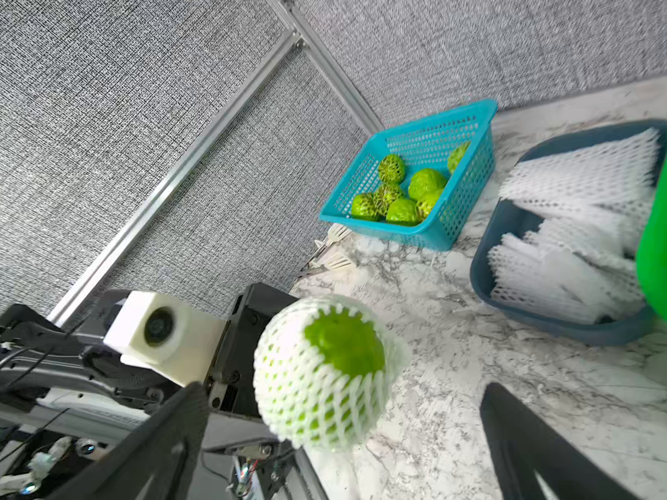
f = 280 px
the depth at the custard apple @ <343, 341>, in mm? 134 millimetres
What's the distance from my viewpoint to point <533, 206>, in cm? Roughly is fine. 35 centimetres
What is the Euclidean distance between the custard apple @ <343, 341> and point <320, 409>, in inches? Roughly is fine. 1 inch
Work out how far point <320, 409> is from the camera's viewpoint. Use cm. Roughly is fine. 13 centimetres
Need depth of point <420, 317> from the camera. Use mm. 454 millimetres
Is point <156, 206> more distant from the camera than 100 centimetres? No
